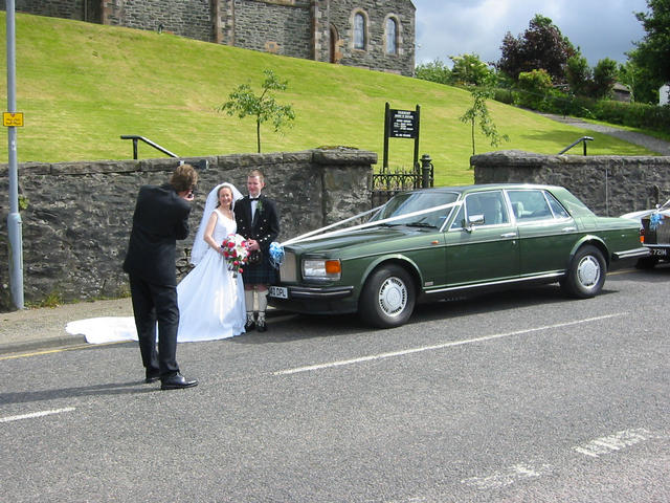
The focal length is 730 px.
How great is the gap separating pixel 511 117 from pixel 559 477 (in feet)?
137

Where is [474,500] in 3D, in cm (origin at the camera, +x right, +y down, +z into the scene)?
(72, 128, 378)

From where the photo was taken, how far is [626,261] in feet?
34.4

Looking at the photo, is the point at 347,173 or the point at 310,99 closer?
the point at 347,173

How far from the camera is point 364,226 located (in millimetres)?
9625

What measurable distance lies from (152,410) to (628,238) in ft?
25.2

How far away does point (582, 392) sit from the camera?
18.5ft

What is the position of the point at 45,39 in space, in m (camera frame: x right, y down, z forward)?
(-15.06, -11.03, 38.16)

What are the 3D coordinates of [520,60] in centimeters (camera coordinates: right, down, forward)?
(1897, -1950, 7488)

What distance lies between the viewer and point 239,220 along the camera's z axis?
8.70m

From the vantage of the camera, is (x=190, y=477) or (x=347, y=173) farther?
(x=347, y=173)

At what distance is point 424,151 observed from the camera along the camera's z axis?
3077cm

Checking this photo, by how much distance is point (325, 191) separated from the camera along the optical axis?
1235 centimetres

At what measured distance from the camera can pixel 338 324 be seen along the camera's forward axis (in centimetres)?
870

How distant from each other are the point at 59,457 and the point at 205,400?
1.36 m

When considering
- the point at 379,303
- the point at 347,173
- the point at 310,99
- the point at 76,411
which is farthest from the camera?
the point at 310,99

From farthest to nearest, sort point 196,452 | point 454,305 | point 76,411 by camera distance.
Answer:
1. point 454,305
2. point 76,411
3. point 196,452

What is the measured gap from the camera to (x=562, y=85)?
69062 mm

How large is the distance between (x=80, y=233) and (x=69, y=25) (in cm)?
3515

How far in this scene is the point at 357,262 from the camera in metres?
8.12

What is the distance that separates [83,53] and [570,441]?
3766 centimetres

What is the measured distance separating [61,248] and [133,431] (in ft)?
19.6

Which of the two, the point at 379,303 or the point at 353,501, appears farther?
the point at 379,303
